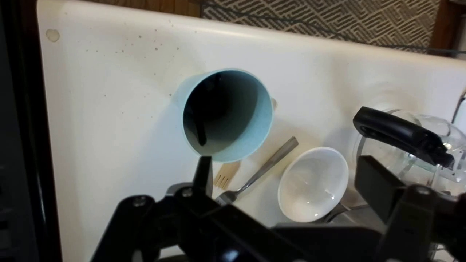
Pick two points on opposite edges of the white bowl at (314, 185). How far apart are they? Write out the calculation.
Physical span ≈ 13.6 cm
Edges: (283, 214), (342, 155)
Span in pixels = √((342 − 283)² + (214 − 155)²) = 83 px
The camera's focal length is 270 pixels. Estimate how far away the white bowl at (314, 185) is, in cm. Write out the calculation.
Distance from the camera = focal length × physical span ÷ span in pixels = 270 × 13.6 ÷ 83 = 44.2 cm
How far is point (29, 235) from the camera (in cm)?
32.6
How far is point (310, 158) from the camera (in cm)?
43.8
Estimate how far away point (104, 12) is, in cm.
29.1
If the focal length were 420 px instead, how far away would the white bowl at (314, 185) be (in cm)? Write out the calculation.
Distance from the camera = focal length × physical span ÷ span in pixels = 420 × 13.6 ÷ 83 = 68.8 cm
